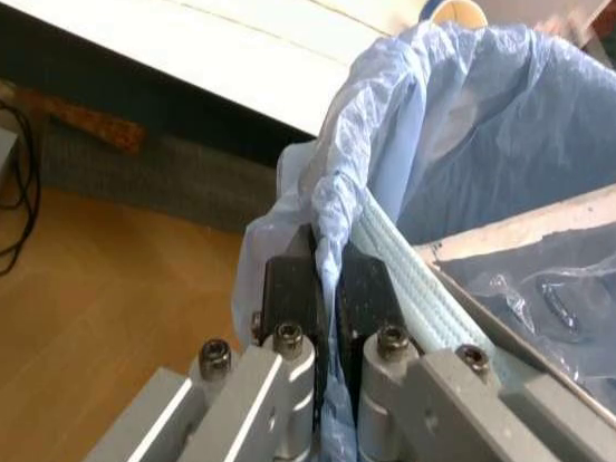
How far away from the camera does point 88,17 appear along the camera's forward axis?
0.627 ft

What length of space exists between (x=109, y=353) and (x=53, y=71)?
791mm

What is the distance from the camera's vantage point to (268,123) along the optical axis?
250 mm

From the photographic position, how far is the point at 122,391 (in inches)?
32.34

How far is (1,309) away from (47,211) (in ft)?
0.761

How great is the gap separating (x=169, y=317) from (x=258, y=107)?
84.6cm

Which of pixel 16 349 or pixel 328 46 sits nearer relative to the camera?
pixel 328 46

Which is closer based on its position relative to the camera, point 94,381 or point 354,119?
point 354,119

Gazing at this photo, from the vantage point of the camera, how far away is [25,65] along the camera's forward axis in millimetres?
187

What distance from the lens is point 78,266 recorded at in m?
0.896

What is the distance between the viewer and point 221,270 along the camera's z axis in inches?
45.25

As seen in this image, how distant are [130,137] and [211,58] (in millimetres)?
847

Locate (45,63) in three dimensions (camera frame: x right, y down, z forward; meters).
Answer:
(-0.142, -0.068, 0.188)

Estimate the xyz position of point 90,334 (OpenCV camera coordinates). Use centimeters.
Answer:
(-52.7, 18.7, 83.9)

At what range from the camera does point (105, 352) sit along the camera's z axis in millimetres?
840

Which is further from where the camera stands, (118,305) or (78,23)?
(118,305)

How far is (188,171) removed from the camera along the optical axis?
111.6 centimetres

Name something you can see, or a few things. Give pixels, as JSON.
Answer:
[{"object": "bag", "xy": [492, 123]}]
